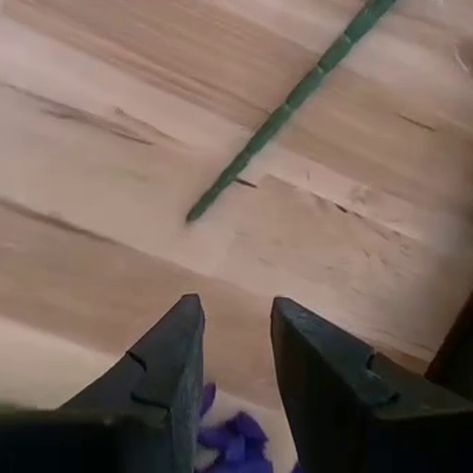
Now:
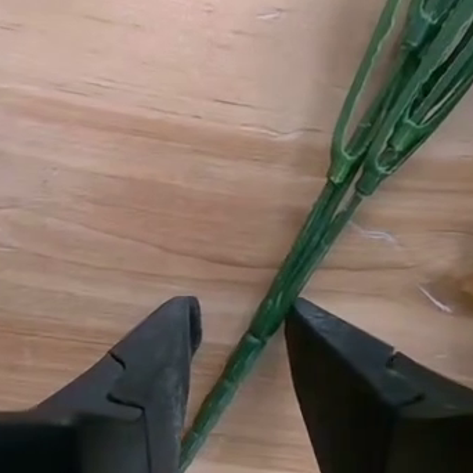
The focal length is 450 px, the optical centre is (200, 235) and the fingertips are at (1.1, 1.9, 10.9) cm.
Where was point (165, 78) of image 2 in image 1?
out of view
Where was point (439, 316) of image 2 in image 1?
[459, 71]
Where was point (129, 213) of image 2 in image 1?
out of view
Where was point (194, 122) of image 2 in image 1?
out of view
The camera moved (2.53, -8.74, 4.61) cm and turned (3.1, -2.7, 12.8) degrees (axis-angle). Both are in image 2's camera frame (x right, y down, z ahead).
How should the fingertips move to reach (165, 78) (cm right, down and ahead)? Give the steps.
Match in image 1: out of view, so can't triangulate
Depth by eye ~ 9.3 cm
Right of the camera = (x - centre x) * depth / focal length = (165 - 200) * 9.3 / 450 = -0.7 cm
Down from the camera = (y - centre y) * depth / focal length = (78 - 235) * 9.3 / 450 = -3.2 cm
Offset = (right, down, depth) - fingertips = (-0.7, -3.2, 9.3) - (1.1, 1.9, 10.9) = (-1.8, -5.1, -1.6) cm
Between the fingers? no
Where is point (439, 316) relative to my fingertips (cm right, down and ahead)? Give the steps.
Match in image 1: (459, 71)
Lens distortion: small
Corrected for the turn = (459, 71) rotated by (-3.1, 2.7, -12.8) degrees = (441, 39)
Shift in y = 39 - 316 = -277 px
Pixels from centre = 39 - 235 = -196 px
Depth = (focal length * move down - pixels from centre * move ahead) / shift = (450 * (-8.74) - (-196) * 4.61) / (-277) = (-3933 - (-903.56)) / (-277) = -3029.44 / (-277) = 10.9 cm
Right of the camera = (x - centre x) * depth / focal length = (439 - 200) * 10.9 / 450 = 5.8 cm
Down from the camera = (y - centre y) * depth / focal length = (316 - 235) * 10.9 / 450 = 2.0 cm
Offset = (right, down, depth) - fingertips = (5.8, 2.0, 10.9) - (1.1, 1.9, 10.9) = (4.7, 0.1, 0.0) cm
Between the fingers? maybe
